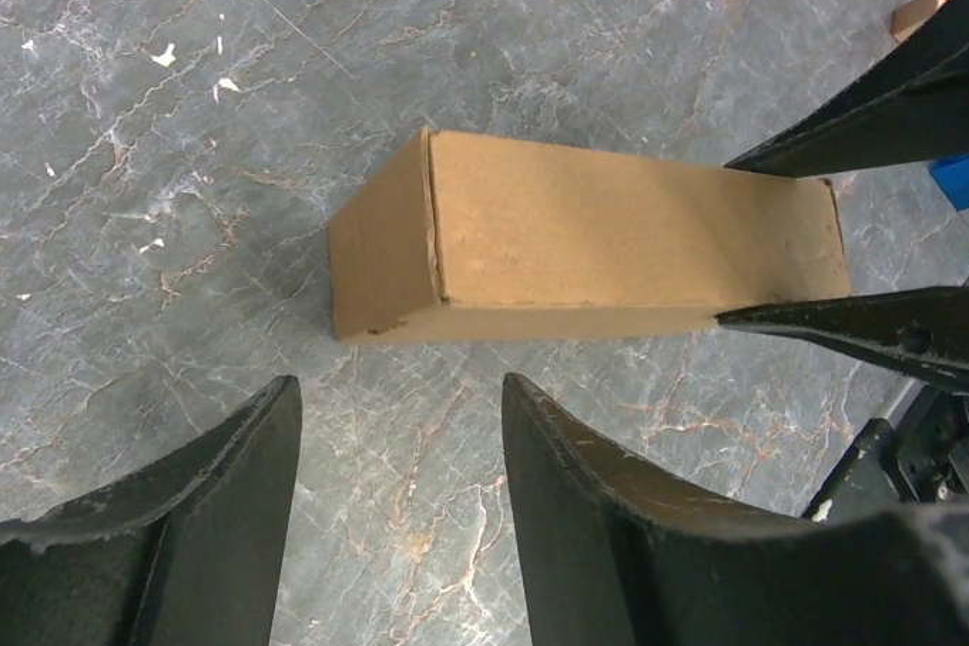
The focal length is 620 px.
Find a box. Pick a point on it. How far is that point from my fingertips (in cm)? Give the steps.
Where the fingertips would meet: at (399, 390), depth ≈ 14.9 cm
Box: at (509, 238), depth ≈ 17.0 cm
Forward = object depth − fingertip depth = 17.0 − 14.9 = 2.1 cm
Right of the fingertips ≈ 3.0 cm
Down from the fingertips ≈ -3.9 cm
Distance = √(forward² + right² + down²) = √(2.1² + 3.0² + (-3.9)²) = 5.3 cm
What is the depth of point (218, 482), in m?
0.085
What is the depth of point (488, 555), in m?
0.254
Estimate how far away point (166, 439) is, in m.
0.215
